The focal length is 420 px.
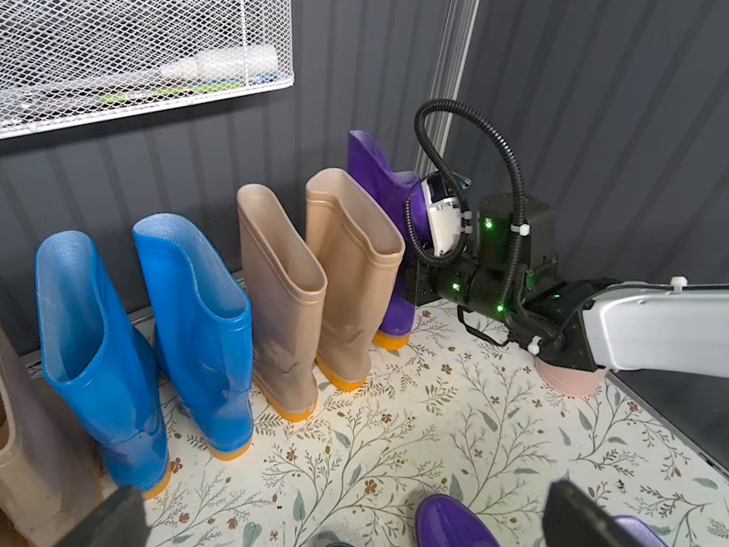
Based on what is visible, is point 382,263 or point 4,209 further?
point 4,209

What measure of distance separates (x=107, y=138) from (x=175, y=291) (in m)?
0.241

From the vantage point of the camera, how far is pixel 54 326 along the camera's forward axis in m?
0.313

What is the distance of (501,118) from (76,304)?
0.691m

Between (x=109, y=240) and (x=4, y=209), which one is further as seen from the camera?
(x=109, y=240)

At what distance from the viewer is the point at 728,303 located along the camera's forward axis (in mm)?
292

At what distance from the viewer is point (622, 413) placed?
643 millimetres

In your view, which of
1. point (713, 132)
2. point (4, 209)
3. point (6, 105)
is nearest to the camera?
point (6, 105)

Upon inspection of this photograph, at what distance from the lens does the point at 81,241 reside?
0.376 metres

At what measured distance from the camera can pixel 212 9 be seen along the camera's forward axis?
1.285 ft

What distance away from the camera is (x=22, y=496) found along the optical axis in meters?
0.283

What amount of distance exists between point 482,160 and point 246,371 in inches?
23.98

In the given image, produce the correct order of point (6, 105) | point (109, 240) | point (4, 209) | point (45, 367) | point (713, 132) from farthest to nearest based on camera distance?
point (109, 240)
point (713, 132)
point (4, 209)
point (6, 105)
point (45, 367)

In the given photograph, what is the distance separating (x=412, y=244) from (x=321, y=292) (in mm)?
151

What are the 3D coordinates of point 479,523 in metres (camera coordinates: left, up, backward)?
(-0.128, -0.264, -0.487)

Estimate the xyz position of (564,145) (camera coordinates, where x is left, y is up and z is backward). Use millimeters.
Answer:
(-312, 189, -672)

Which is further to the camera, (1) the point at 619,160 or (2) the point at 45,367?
(1) the point at 619,160

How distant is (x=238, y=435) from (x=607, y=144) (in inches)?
24.67

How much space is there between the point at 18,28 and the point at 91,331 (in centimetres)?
23.3

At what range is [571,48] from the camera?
614 mm

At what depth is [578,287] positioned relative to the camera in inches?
16.09

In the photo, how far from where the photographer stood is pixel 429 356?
672 millimetres

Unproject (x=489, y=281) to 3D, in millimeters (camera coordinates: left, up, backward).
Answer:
(-128, -8, -444)
